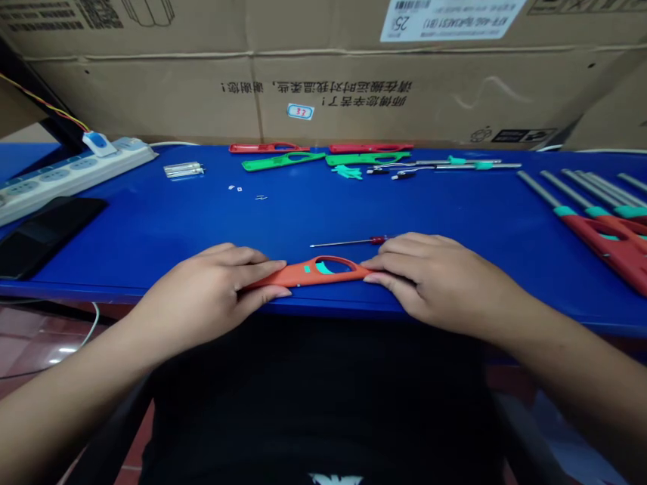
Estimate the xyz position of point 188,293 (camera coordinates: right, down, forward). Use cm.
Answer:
(-9.8, 4.9, 16.4)

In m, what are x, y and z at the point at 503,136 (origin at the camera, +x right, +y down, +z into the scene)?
(0.304, -0.243, 0.470)

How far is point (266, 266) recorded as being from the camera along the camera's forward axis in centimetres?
22.3

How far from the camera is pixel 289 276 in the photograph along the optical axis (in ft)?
0.806

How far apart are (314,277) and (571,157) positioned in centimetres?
54.2

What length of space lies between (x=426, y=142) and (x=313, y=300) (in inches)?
17.21

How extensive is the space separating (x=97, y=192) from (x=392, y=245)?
1.422 ft

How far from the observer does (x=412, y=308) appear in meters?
0.228

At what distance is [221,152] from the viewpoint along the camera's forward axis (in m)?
0.421

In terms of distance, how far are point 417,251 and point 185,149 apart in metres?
0.466

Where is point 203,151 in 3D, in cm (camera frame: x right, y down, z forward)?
(-22.8, -22.8, 42.1)

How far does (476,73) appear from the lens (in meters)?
0.361

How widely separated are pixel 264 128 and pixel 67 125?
0.366 metres

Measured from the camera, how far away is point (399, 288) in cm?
24.2

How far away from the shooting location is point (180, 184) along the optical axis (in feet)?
1.149

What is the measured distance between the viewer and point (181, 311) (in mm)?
161

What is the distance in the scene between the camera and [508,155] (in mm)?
487

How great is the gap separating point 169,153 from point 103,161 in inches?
4.30
